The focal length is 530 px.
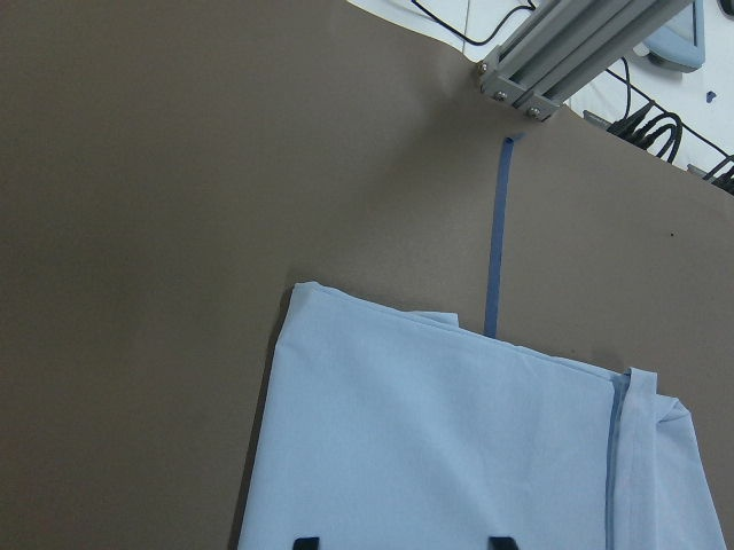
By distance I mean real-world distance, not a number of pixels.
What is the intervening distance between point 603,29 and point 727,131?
1.829ft

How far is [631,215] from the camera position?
0.462 m

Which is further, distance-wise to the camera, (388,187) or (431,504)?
(388,187)

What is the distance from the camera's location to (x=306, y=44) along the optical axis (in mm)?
371

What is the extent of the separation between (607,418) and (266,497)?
9.91 inches

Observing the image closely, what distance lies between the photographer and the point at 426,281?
35.6 cm

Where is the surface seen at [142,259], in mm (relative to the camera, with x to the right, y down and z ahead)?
(-120, -10, 286)

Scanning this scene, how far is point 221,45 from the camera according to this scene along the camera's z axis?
343 mm

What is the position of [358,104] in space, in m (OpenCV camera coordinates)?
(-0.006, -0.122, 0.374)

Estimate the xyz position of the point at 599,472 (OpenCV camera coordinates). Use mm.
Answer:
(161, 135, 370)

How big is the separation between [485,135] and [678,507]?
31.1cm

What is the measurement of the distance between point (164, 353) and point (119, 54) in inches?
7.06

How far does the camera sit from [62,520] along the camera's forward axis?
239mm

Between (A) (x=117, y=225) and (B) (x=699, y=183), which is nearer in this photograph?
(A) (x=117, y=225)

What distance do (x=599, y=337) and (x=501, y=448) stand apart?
0.128 metres

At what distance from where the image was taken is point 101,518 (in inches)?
9.67

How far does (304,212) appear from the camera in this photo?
13.12 inches

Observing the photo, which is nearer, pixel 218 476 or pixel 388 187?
pixel 218 476

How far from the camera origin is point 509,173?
41.6cm

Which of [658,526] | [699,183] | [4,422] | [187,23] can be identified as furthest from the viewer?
[699,183]

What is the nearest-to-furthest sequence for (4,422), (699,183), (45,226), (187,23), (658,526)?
(4,422) → (45,226) → (187,23) → (658,526) → (699,183)

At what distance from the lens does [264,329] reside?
302 millimetres

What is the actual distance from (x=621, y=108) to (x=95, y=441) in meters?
0.668
